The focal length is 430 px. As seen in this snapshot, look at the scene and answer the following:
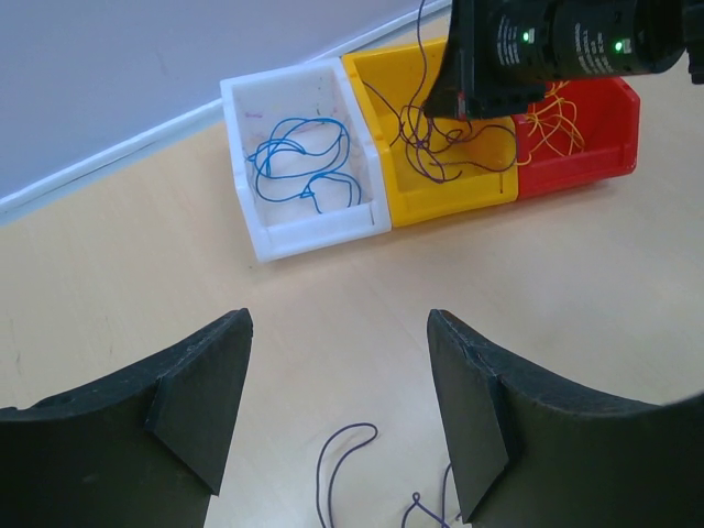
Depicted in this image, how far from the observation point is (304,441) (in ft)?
1.06

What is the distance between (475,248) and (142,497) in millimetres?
364

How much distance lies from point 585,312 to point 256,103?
1.199 feet

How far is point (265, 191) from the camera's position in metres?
0.44

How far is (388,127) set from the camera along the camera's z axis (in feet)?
1.54

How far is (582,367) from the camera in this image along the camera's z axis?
1.127 feet

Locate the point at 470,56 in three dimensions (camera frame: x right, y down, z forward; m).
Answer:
(0.079, -0.147, 0.293)

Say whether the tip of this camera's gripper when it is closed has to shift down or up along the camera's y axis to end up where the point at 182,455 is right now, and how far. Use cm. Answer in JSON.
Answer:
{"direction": "down", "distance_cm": 2.3}

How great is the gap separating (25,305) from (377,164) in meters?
0.34

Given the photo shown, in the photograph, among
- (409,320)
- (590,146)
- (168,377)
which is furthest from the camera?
(590,146)

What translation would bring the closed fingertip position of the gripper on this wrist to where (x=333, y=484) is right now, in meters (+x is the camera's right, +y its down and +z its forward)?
(-0.010, 0.138, 0.160)

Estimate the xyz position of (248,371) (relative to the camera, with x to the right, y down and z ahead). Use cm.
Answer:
(-8.8, 8.3, 35.2)

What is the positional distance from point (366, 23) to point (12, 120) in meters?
0.42

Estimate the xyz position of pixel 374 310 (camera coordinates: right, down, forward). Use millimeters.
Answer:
(17, 35, 374)

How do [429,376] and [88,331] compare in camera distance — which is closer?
[429,376]

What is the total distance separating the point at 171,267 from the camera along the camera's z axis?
1.323ft

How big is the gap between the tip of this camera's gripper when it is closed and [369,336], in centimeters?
21.8

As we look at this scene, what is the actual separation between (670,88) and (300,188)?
44.5 centimetres

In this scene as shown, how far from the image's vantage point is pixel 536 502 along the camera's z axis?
67mm

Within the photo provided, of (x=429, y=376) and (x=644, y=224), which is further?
(x=644, y=224)

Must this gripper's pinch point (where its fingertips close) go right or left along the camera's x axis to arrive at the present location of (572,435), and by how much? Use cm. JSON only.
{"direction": "right", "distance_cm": 3.2}

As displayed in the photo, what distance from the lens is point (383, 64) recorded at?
1.411 ft

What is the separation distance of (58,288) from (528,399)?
0.45 metres

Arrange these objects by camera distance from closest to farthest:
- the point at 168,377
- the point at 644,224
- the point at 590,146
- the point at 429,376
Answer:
the point at 168,377 → the point at 429,376 → the point at 644,224 → the point at 590,146

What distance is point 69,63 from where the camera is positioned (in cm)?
40.3

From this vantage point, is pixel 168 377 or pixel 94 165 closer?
pixel 168 377

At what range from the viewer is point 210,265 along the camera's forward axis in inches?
15.86
